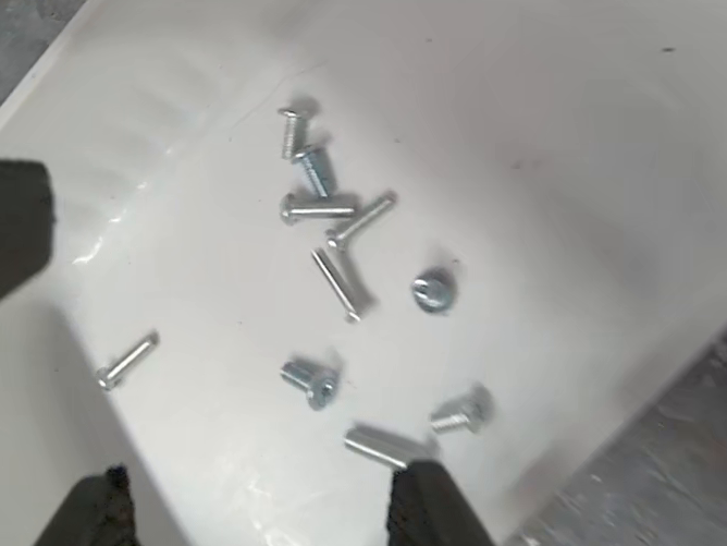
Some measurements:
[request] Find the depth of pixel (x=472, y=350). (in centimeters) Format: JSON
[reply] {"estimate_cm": 21.9}
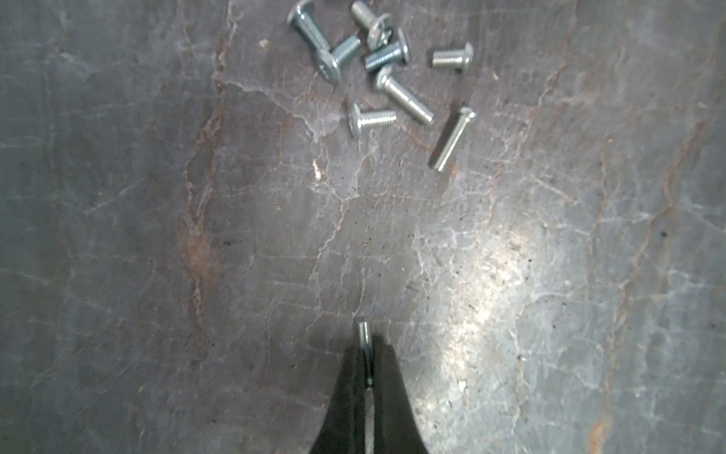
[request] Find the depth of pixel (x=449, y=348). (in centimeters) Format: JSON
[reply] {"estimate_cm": 9.7}
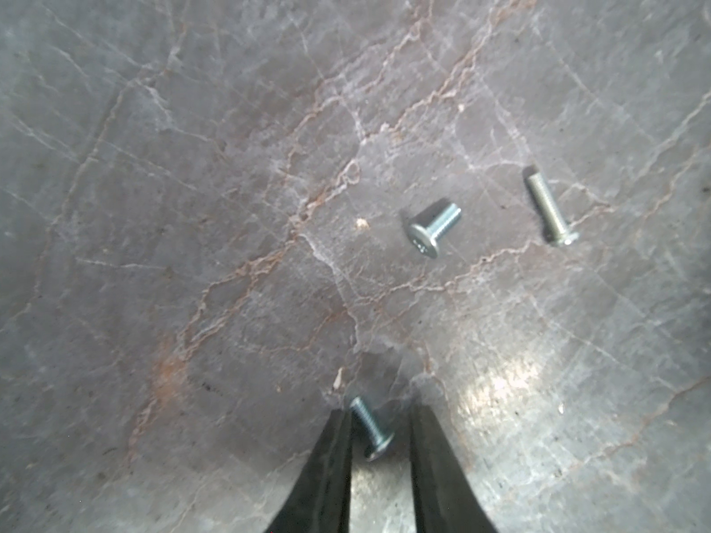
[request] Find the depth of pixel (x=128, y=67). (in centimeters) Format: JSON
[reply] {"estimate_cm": 9.4}
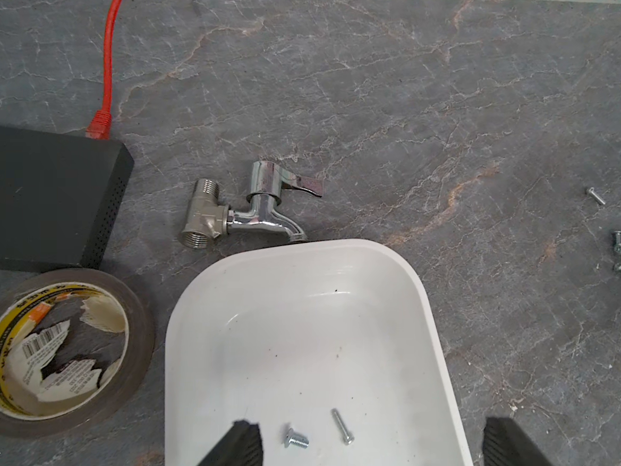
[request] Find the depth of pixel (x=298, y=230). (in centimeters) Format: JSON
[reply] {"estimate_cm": 30.3}
